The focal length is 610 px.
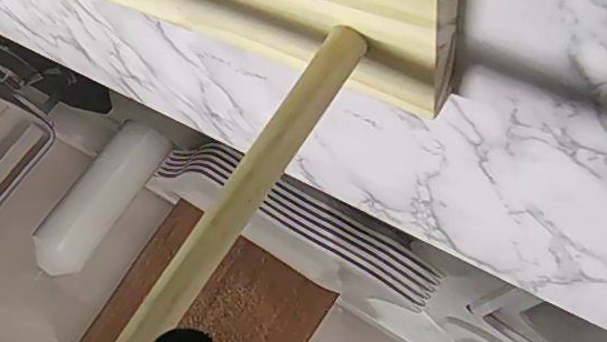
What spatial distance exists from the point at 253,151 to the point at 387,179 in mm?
173

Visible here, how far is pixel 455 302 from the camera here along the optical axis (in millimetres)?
464

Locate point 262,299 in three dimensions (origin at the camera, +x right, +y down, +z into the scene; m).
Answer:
(-0.033, 0.104, 0.486)

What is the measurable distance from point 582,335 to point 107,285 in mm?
370

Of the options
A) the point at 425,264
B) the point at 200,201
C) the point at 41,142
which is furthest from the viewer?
the point at 41,142

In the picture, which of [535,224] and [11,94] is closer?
[535,224]

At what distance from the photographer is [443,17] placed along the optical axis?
0.217m

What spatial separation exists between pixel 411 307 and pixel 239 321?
0.433 ft

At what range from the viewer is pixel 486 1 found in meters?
0.217

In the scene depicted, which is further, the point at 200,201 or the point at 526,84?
the point at 200,201

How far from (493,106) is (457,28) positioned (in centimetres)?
4.5

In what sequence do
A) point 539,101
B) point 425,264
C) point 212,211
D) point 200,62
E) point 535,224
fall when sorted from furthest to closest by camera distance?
point 425,264 → point 200,62 → point 535,224 → point 539,101 → point 212,211

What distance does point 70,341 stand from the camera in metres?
0.486

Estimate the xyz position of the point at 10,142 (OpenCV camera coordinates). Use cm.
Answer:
(-29.6, -3.1, 58.4)

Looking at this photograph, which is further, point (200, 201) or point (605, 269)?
point (200, 201)

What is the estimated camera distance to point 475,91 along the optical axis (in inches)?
10.39

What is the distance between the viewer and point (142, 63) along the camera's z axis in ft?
1.465

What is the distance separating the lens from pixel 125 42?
429mm

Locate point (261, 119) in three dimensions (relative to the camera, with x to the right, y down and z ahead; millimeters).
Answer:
(-30, -34, 420)

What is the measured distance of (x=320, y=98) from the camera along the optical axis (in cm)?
23.7

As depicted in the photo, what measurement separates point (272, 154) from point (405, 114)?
0.099m

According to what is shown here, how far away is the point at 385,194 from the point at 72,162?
314 millimetres

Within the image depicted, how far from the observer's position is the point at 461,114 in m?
0.284
